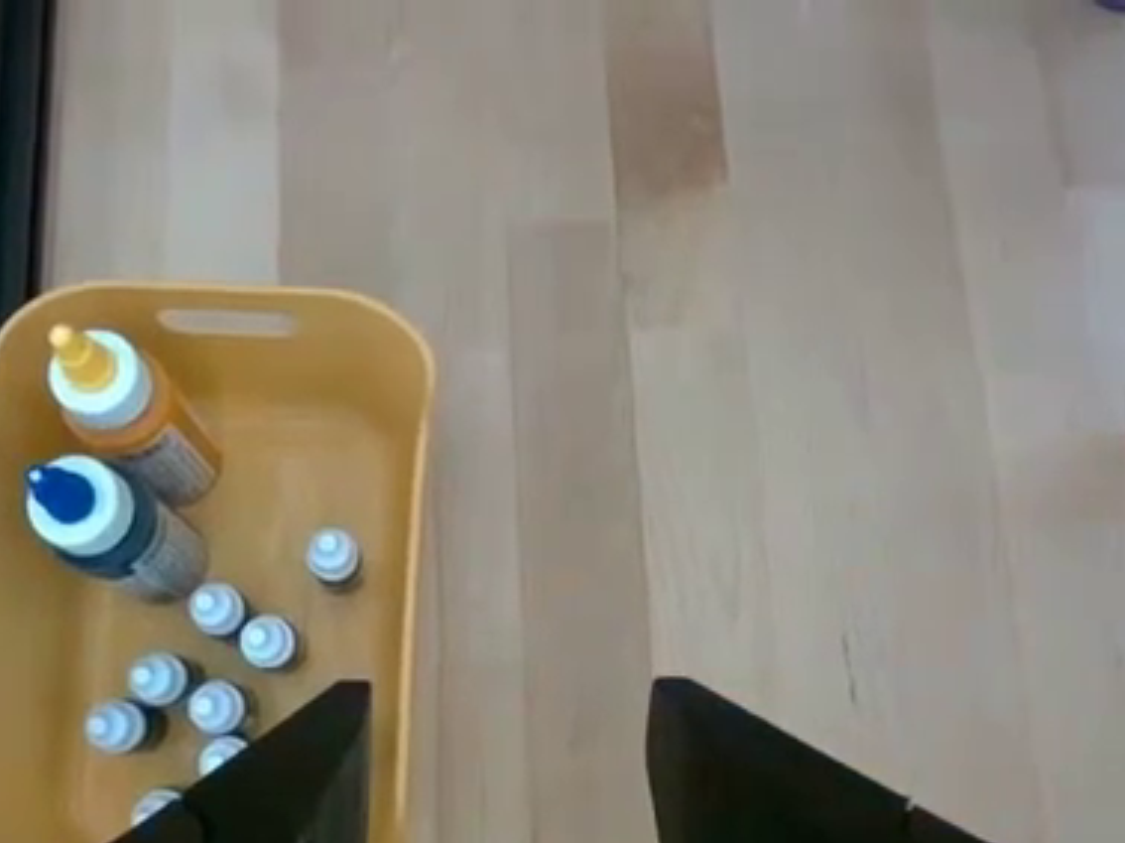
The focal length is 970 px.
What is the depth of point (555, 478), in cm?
37.8
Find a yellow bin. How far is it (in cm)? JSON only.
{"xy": [302, 361], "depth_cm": 34.6}
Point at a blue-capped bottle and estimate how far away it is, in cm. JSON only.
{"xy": [102, 519], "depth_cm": 27.8}
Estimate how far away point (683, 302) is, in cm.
39.2
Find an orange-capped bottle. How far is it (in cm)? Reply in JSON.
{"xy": [114, 391], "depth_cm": 28.5}
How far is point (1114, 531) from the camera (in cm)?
37.0
